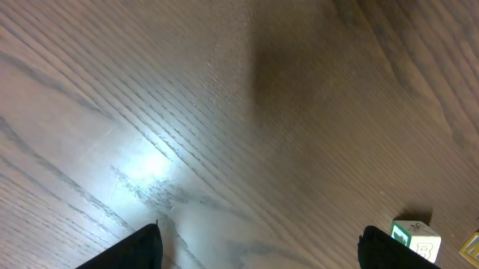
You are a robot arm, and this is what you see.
> How far in front of the end effector tip, along its axis, is the whitish block at (411, 232) in cm? Format: JSON
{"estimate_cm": 11.3}
> Determine if the whitish block at (411, 232) is positioned left of the end effector. Format: JSON
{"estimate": false}
